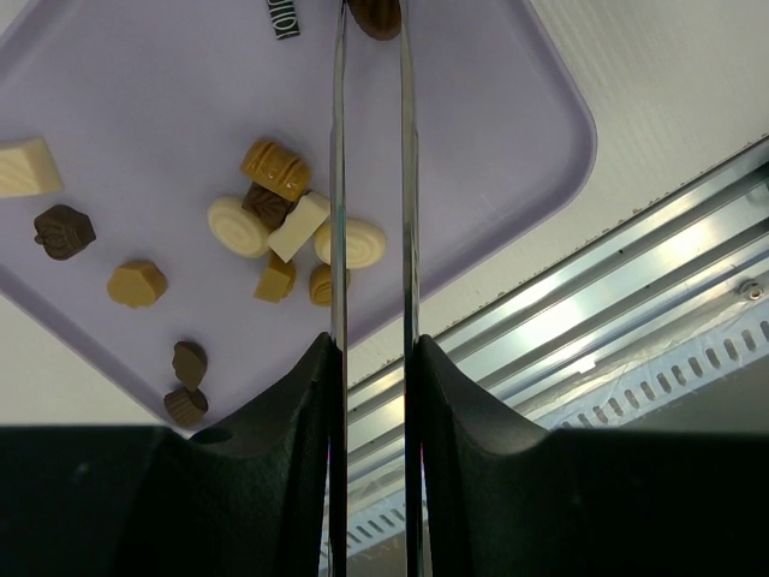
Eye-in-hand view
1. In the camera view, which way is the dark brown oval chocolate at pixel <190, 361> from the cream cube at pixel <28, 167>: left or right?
right
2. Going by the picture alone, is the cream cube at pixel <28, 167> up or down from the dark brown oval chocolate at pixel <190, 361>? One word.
up
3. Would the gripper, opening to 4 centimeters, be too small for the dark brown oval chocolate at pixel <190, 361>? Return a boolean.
false
